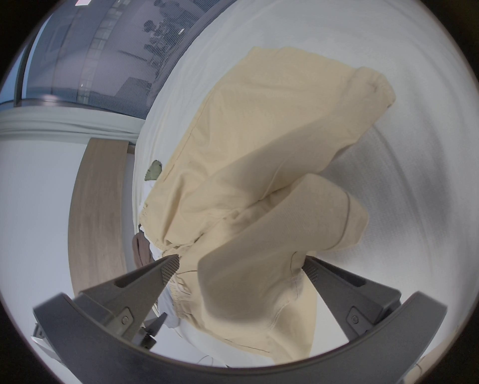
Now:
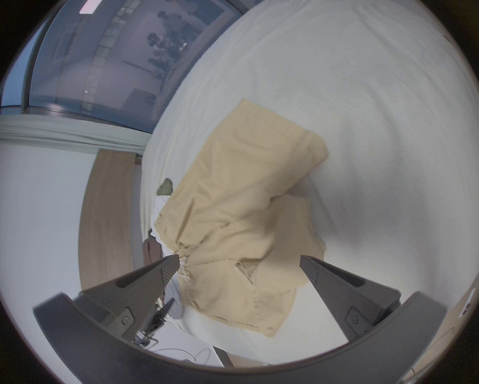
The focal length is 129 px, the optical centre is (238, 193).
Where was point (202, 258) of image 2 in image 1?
[197, 263]
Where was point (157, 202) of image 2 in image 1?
[144, 189]
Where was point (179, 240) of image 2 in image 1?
[166, 237]
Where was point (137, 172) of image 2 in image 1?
[130, 161]
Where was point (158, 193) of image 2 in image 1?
[145, 179]
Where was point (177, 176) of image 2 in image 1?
[167, 155]
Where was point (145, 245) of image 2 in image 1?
[134, 241]
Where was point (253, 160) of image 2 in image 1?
[277, 109]
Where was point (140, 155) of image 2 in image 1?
[133, 143]
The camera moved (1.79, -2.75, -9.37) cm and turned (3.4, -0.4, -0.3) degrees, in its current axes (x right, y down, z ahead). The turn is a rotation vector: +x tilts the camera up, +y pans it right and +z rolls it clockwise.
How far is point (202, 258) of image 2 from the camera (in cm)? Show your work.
Match in image 1: (197, 263)
Lens distortion: too large to triangulate
Depth ≈ 27.2 cm
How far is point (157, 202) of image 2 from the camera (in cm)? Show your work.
Match in image 1: (144, 189)
Lens distortion: too large to triangulate
Depth ≈ 45.5 cm
